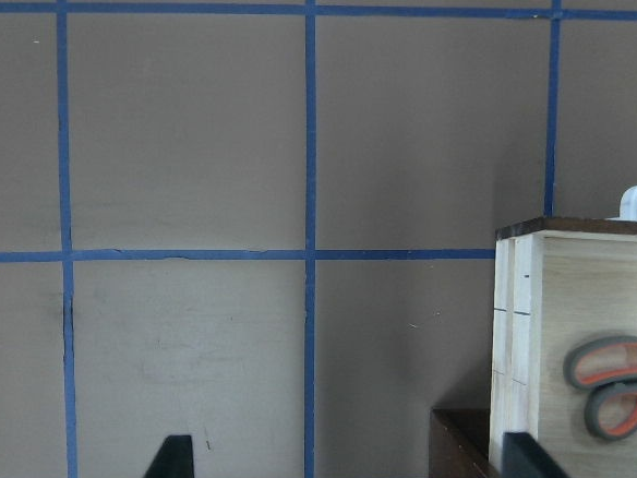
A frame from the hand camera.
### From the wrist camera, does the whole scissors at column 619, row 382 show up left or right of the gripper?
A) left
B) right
B)

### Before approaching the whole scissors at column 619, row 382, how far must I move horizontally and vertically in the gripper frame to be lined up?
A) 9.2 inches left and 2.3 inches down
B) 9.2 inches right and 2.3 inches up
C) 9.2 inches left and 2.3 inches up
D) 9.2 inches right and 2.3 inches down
D)

